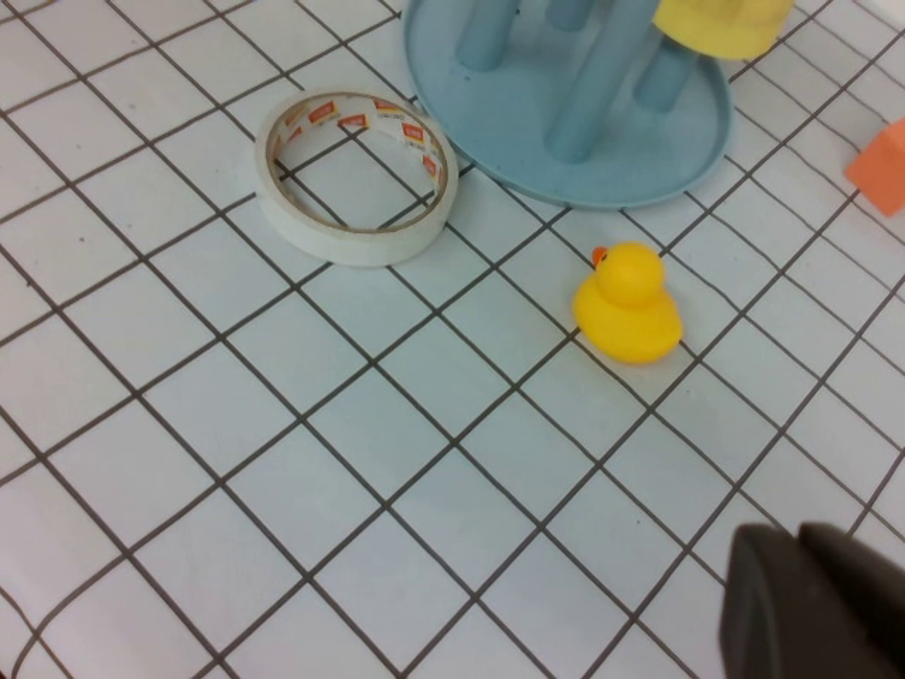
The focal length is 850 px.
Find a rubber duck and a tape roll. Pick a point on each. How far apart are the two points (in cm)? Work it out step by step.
Rubber duck: pixel (627, 311), depth ≈ 36.6 cm
Tape roll: pixel (349, 246), depth ≈ 36.5 cm
Difference in the image plane ≈ 12.2 cm
Depth difference = 36.6 − 36.5 = 0.1 cm
Distance = √(difference in the image plane² + depth difference²) = √(12.2² + 0.1²) = 12.2 cm
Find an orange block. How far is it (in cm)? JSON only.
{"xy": [878, 170], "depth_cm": 45.7}
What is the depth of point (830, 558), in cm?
10.1
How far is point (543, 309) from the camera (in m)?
0.39
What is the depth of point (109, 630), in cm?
28.4
